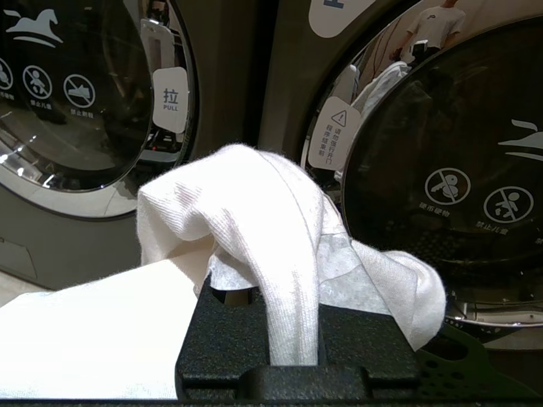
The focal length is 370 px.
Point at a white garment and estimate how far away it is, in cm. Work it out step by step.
Pixel: (438, 23)
Edges: (410, 25), (462, 28)
Span in the image = sqrt((462 - 410)^2 + (28 - 25)^2) = 52 px
Actual span ≈ 5.1 cm
Depth = focal length * actual span / span in the image = 370 * 5.1 / 52 = 36.3 cm
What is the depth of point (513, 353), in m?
0.558
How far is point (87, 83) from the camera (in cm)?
57.2
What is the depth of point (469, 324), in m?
0.544
